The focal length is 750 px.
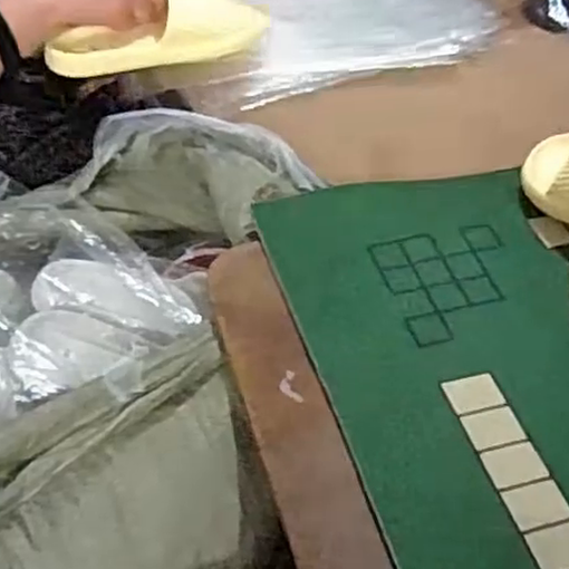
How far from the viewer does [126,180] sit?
0.837 metres

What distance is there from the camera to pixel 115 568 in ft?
1.659

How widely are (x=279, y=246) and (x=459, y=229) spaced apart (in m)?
0.158

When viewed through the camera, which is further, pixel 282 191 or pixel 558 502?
pixel 282 191

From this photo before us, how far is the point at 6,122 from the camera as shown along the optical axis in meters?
0.886

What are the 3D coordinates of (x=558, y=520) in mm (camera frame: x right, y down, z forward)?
(175, 151, 472)

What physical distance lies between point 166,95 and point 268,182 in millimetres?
178

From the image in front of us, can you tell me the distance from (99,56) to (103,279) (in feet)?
0.992

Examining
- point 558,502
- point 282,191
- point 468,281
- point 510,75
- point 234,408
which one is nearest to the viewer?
point 558,502

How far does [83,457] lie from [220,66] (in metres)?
0.480

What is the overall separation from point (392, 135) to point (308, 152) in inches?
3.95

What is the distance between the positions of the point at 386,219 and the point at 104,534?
356mm

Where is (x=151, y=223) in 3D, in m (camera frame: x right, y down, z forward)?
(-0.149, -0.067, 0.834)

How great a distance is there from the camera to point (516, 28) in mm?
913

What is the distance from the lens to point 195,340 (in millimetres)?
589

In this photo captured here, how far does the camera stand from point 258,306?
0.593 meters

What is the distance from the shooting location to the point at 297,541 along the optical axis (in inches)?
18.22

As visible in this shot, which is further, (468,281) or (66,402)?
(468,281)

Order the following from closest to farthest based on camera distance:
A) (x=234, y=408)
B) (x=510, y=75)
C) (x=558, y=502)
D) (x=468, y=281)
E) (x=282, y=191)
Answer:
(x=558, y=502) → (x=234, y=408) → (x=468, y=281) → (x=282, y=191) → (x=510, y=75)

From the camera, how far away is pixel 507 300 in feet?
1.988

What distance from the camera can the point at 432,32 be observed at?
899 mm

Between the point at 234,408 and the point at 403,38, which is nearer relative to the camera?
the point at 234,408

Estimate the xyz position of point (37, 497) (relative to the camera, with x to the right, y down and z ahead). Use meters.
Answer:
(-0.173, 0.148, 0.507)
